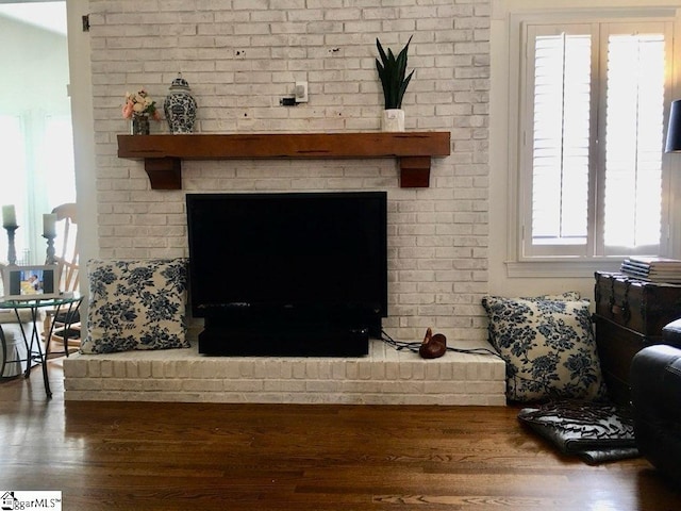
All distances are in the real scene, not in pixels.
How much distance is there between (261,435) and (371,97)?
201cm

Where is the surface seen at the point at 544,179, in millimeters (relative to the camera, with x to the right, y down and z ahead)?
(1233, -460, 3312)

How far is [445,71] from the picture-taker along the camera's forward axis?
3252mm

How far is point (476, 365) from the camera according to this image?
2.98m

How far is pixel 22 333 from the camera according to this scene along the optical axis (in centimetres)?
357

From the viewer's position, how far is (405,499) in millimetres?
1993

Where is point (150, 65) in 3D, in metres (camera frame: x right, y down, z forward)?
(-1.15, -1.15, 3.33)

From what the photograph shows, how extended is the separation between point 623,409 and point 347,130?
2130 mm

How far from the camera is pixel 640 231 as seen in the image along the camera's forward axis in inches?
130

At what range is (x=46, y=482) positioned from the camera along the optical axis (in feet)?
7.02

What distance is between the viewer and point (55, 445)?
248 cm

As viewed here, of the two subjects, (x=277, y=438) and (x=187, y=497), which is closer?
(x=187, y=497)

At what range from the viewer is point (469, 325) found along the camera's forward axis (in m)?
3.36

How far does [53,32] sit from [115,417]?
422cm

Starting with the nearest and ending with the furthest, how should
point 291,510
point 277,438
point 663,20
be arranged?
point 291,510 → point 277,438 → point 663,20

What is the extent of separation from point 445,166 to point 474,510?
200cm

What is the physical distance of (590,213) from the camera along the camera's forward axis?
3.32 metres

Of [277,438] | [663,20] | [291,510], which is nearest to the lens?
[291,510]

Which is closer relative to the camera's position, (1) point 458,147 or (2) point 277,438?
(2) point 277,438

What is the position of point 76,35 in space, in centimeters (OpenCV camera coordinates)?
(-164, -136, 339)

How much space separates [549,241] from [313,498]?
2.17 meters

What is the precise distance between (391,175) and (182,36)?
1507mm

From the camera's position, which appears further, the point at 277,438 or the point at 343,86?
the point at 343,86
